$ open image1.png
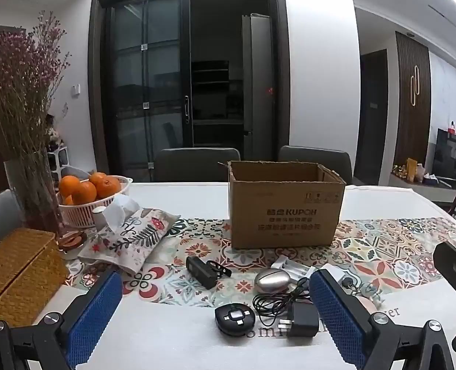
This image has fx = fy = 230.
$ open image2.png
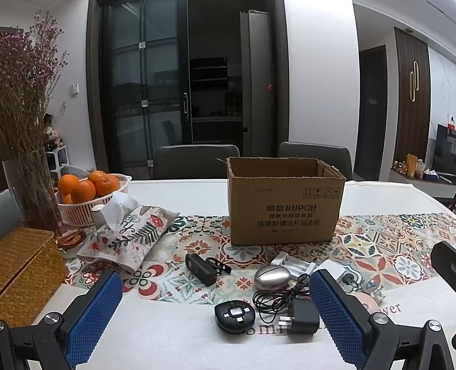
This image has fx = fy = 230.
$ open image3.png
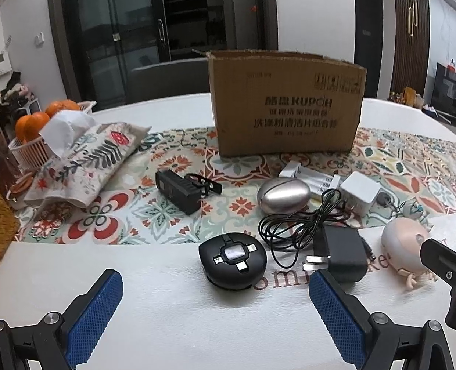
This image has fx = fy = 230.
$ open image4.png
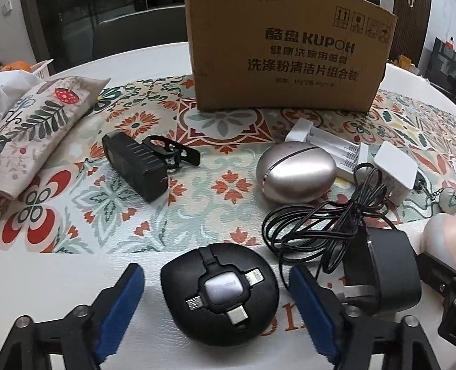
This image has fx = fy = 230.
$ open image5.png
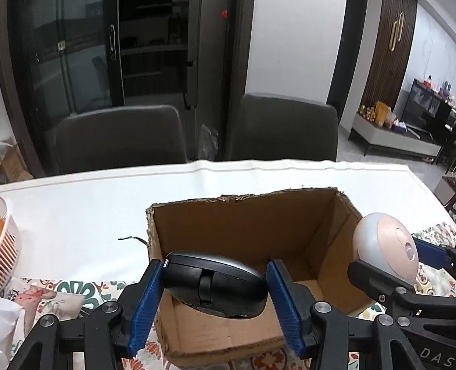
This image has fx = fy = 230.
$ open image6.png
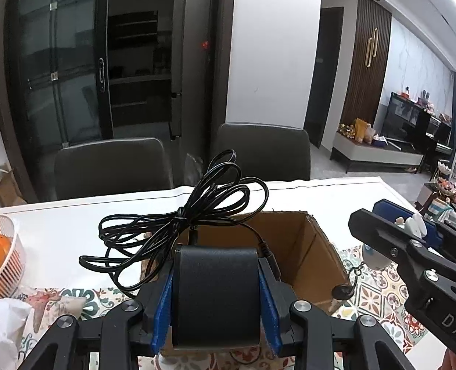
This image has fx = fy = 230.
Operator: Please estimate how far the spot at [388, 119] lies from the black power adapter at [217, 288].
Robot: around 350.5 cm
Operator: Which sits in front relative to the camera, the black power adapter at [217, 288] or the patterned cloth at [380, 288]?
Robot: the black power adapter
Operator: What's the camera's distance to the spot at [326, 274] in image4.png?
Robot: around 11.1 cm
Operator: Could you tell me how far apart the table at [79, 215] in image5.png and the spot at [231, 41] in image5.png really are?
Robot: around 121.9 cm
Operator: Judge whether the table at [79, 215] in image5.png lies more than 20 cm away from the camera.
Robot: yes
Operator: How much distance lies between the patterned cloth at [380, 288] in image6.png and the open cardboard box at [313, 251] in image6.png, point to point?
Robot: around 24.8 cm
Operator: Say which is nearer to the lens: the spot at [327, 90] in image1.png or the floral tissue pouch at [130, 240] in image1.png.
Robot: the floral tissue pouch at [130, 240] in image1.png
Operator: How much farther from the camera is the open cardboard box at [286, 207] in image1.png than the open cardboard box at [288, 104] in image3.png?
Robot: 12.9 cm
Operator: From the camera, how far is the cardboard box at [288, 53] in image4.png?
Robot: around 18.4 cm
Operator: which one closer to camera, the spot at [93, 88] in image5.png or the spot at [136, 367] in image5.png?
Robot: the spot at [136, 367] in image5.png
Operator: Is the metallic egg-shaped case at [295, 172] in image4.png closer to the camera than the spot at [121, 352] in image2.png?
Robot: yes
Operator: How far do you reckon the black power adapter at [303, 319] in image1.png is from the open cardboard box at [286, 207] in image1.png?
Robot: around 21.3 cm
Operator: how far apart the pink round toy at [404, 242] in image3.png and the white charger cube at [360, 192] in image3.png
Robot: around 8.4 cm
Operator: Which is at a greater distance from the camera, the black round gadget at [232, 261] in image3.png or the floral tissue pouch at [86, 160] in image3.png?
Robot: the floral tissue pouch
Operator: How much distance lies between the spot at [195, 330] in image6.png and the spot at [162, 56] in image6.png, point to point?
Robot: around 339.7 cm
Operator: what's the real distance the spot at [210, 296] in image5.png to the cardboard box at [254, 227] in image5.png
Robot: around 18.0 cm
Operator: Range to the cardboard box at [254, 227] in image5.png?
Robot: around 27.0 cm
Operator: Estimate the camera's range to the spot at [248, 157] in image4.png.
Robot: around 18.7 cm
